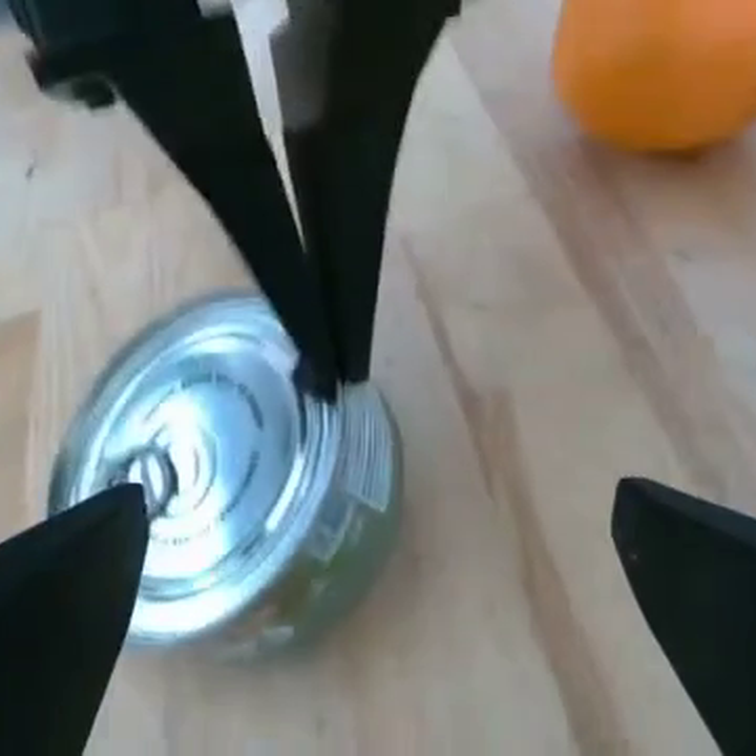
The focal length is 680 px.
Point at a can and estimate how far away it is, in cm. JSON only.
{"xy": [227, 473], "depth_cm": 14.5}
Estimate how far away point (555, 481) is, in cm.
17.5
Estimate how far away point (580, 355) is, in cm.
19.4
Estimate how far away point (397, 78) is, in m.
0.108
